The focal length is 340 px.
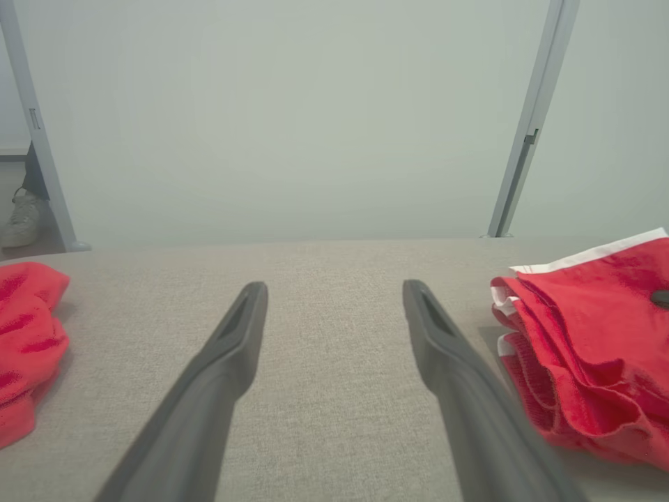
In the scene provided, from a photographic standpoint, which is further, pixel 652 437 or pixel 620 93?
pixel 620 93

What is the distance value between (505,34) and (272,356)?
2.522 feet

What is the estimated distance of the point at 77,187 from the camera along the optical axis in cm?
67.4

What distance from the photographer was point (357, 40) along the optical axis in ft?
2.115

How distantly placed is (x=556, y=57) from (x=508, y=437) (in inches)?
35.74

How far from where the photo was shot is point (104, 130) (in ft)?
2.091

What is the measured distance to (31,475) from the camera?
176 millimetres

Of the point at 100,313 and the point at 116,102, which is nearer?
the point at 100,313

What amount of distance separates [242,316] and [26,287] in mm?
297

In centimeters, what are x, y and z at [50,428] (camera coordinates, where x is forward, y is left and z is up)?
(20.2, 17.6, -11.0)

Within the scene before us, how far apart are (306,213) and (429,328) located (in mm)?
709

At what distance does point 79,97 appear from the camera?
608mm

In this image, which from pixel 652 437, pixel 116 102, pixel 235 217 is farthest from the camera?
pixel 235 217

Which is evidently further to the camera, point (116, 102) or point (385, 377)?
point (116, 102)

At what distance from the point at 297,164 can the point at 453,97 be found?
0.354 meters

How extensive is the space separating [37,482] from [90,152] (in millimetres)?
644

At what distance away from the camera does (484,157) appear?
0.793m

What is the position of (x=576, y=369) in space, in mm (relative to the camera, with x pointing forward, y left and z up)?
(201, -149, -73)

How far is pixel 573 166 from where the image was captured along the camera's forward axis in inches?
33.23

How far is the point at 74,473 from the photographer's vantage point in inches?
7.06

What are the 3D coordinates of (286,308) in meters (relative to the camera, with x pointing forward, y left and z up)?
(0.317, 0.045, -0.054)

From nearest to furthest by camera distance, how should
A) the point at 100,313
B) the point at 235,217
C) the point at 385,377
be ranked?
the point at 385,377, the point at 100,313, the point at 235,217

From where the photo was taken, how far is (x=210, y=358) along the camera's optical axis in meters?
0.073
